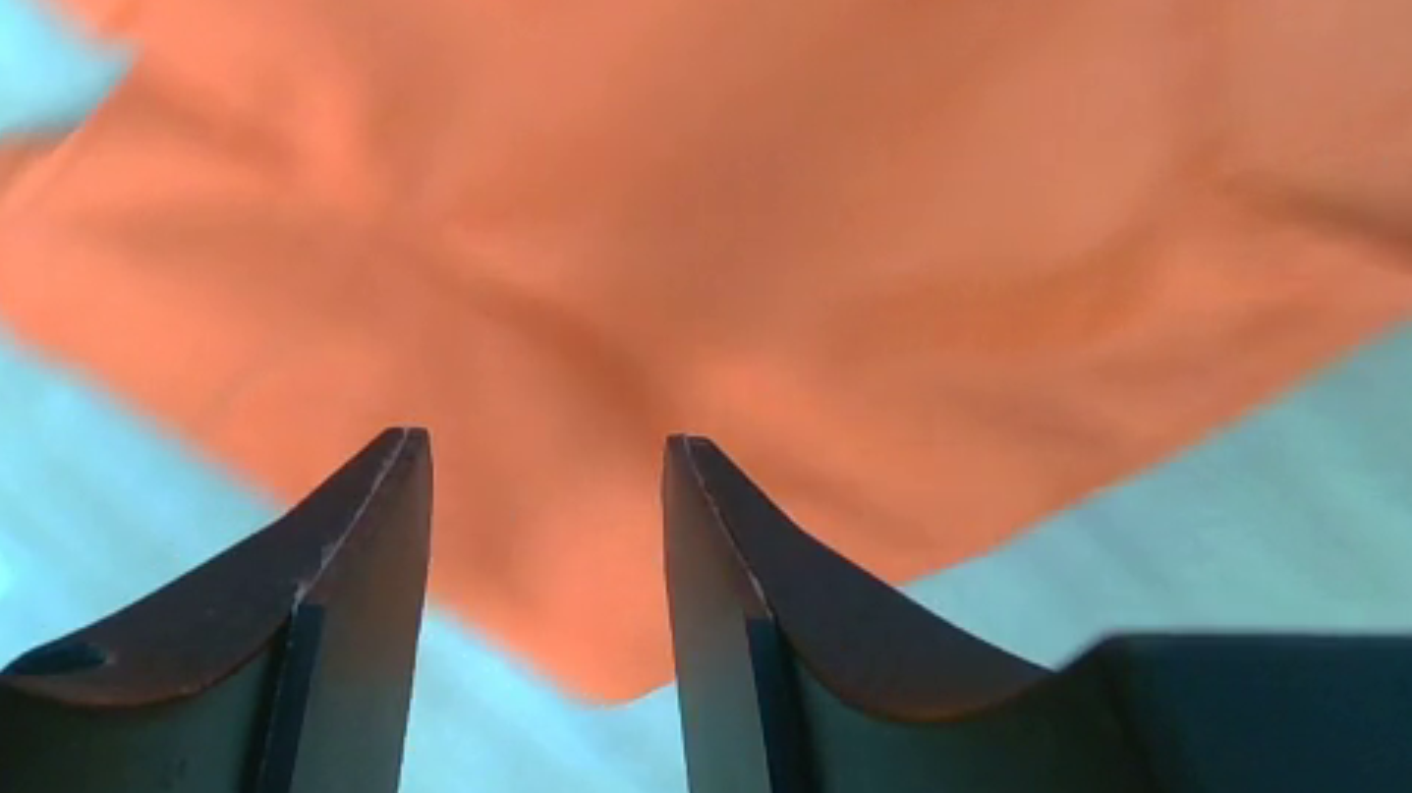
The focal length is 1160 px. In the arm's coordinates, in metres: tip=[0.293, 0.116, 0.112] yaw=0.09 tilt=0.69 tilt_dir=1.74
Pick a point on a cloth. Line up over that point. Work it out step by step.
Cloth: pixel (906, 54)
Going straight down, the gripper lands at: (578, 320)
Offset right in the image ~ 0.063 m
Offset up in the image ~ 0.056 m
Image right, in the arm's axes = (cos(yaw), sin(yaw)) = (cos(0.09), sin(0.09)) = (0.996, 0.090)
Image up, in the arm's axes = (-sin(yaw), cos(yaw)) = (-0.090, 0.996)
Move = offset right * image right + offset up * image up = 0.063 * (0.996, 0.090) + 0.056 * (-0.090, 0.996) = (0.058, 0.061) m
New position = tip + move = (0.293, 0.116) + (0.058, 0.061) = (0.351, 0.177) m
Distance to move = sqrt(0.058**2 + 0.061**2) = 0.084 m
Already lined up (within 0.02 m)? 0.084 >= 0.02, so no
